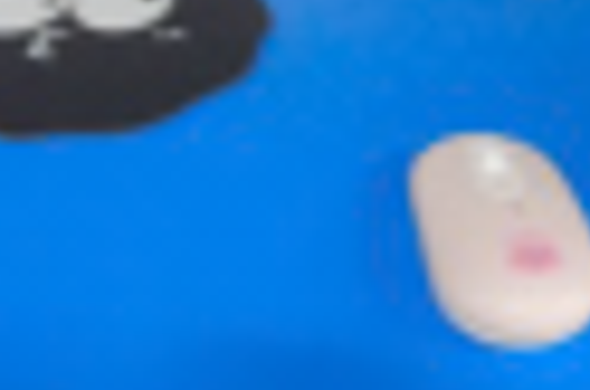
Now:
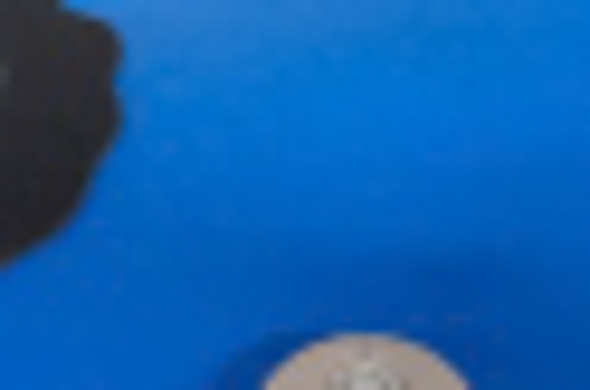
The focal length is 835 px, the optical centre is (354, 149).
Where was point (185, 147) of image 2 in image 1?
[322, 37]
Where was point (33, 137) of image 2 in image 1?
[207, 25]
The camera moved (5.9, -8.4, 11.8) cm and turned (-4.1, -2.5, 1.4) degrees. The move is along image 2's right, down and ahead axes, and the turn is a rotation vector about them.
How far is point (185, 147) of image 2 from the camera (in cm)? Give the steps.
In image 1: (322, 37)
Lens distortion: small
With the camera's turn undone = (322, 37) rotated by (4.1, 2.5, -1.4) degrees = (355, -24)
Shift in y = -24 - 147 = -171 px
Pixels from centre = -24 - 149 = -173 px
Depth = (focal length * move down - pixels from centre * move ahead) / shift = (835 * (-8.4) - (-173) * 11.8) / (-171) = (-7014 - (-2041.4)) / (-171) = -4972.6 / (-171) = 29.1 cm
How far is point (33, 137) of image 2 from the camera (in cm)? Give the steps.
In image 1: (207, 25)
Lens distortion: too large to triangulate
Estimated depth ≈ 29.0 cm
